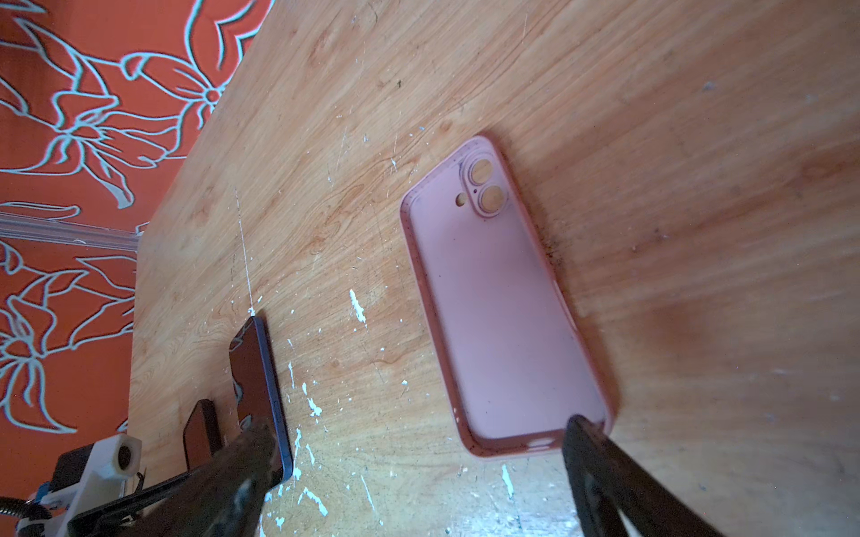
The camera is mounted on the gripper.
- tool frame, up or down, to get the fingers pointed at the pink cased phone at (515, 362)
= down
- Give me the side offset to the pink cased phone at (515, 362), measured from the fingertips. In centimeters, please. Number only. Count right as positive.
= +4.9
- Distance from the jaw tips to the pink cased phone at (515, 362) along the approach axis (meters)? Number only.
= 0.050
